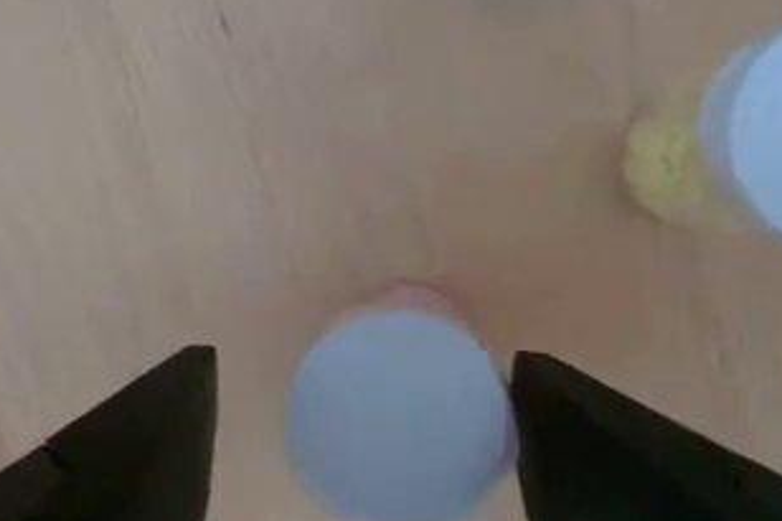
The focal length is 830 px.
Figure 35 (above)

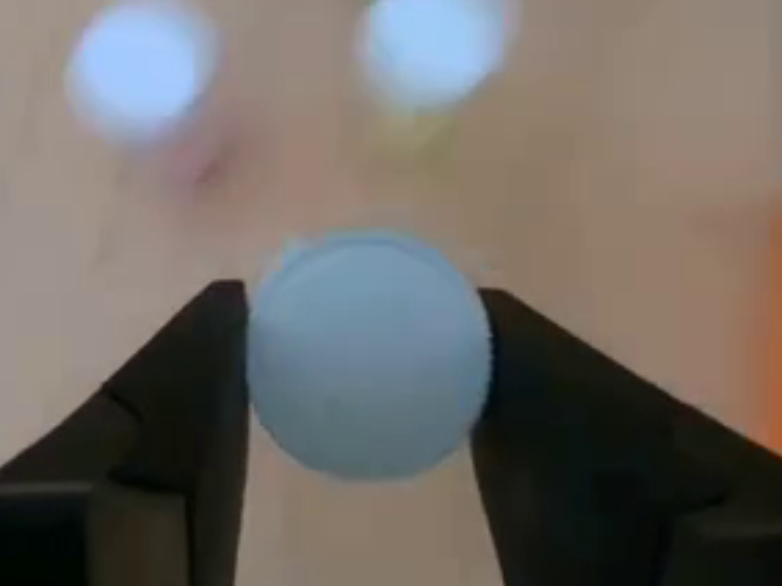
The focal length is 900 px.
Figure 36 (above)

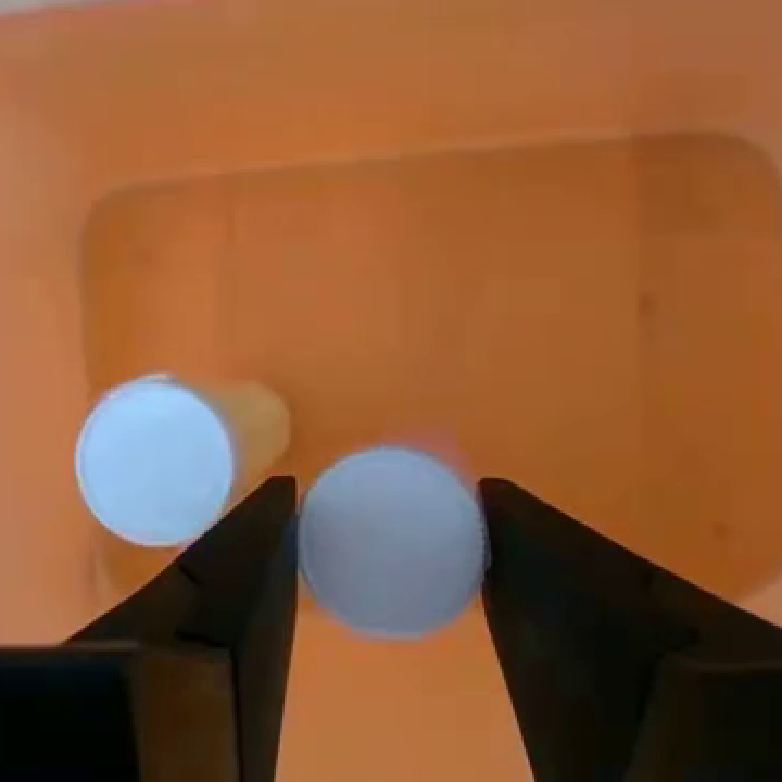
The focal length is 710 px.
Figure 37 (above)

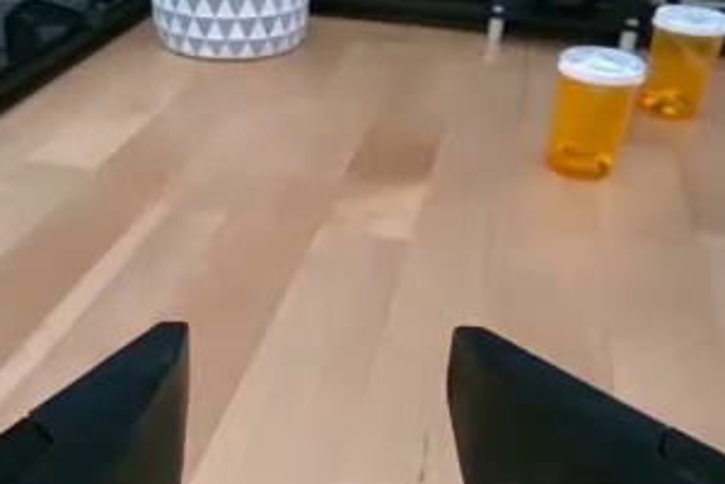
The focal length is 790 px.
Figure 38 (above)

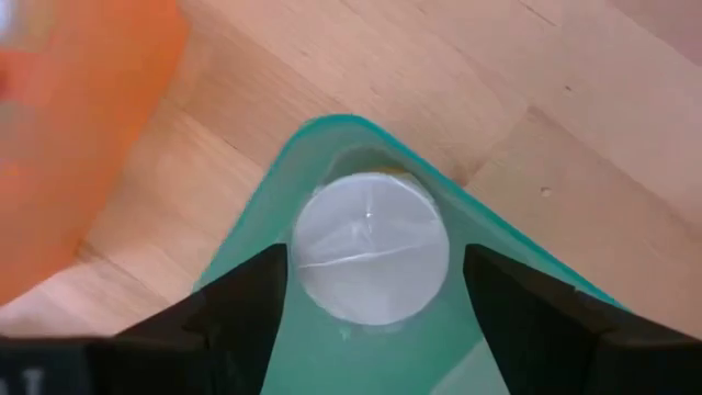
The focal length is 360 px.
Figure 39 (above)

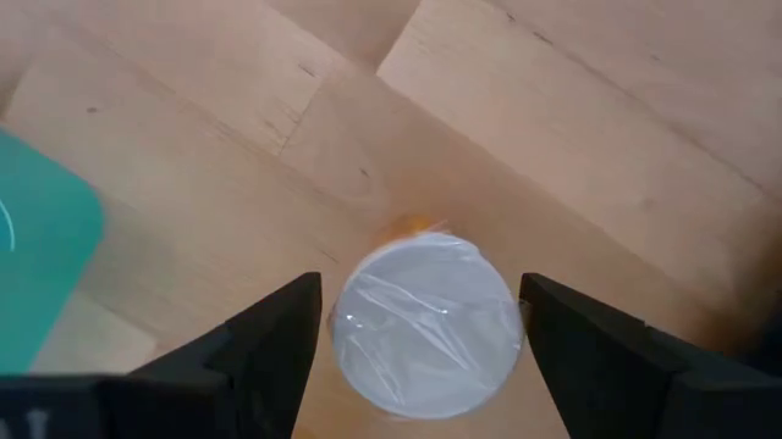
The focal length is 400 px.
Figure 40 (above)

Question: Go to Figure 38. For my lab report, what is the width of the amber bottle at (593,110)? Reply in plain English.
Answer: 4.2 cm or so.

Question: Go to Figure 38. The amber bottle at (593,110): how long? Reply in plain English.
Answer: I make the amber bottle at (593,110) about 7.5 cm.

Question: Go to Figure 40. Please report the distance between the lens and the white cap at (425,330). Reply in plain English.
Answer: Looks like 9.3 cm.

